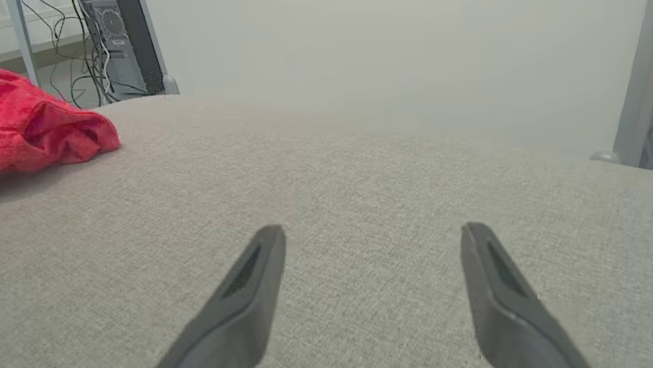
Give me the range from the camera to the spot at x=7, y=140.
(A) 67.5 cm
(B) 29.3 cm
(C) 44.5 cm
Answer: (B) 29.3 cm
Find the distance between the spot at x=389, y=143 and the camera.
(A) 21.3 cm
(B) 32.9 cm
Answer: (B) 32.9 cm
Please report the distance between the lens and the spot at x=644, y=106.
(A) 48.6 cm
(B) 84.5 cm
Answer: (A) 48.6 cm
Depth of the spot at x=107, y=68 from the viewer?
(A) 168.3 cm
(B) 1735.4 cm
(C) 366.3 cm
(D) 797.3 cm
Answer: (A) 168.3 cm
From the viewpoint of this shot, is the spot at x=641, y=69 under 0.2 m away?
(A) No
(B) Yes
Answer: (A) No
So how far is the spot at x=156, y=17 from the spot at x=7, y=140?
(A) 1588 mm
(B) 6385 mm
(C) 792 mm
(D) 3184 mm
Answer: (C) 792 mm
